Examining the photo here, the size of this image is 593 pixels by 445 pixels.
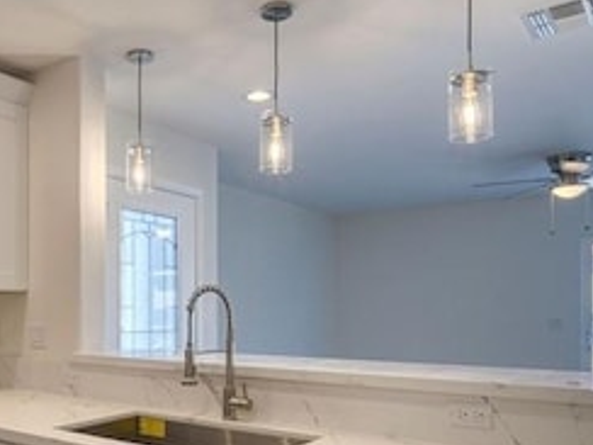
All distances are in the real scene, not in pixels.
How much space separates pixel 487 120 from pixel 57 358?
2.01 m

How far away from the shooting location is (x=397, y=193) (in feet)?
22.1

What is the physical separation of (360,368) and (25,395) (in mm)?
1529

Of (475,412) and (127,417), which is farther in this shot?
(127,417)

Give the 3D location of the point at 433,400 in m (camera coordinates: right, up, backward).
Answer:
(0.40, -0.56, -1.94)

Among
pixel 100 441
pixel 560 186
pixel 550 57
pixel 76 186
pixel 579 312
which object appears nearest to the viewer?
pixel 100 441

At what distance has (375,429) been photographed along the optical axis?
6.57 ft

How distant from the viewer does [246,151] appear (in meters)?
4.83

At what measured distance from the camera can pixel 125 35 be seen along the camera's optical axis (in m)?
2.64

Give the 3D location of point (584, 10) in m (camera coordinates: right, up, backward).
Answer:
(1.04, 0.76, -2.74)

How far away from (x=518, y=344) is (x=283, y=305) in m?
2.56

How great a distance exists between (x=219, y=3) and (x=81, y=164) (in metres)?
0.94

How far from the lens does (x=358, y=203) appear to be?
23.7 feet

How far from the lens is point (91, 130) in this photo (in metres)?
2.83

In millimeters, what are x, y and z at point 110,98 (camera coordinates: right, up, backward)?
(-1099, 710, -3533)

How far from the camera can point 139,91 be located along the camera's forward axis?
3268 millimetres

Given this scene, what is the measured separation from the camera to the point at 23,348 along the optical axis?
2775mm

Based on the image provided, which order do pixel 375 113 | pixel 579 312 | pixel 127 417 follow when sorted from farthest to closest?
pixel 579 312, pixel 375 113, pixel 127 417

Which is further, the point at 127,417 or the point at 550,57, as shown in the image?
the point at 550,57

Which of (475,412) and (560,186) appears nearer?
(475,412)

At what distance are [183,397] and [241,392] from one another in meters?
0.29

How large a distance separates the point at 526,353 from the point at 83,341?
18.4 ft

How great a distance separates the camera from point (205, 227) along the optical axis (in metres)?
4.56
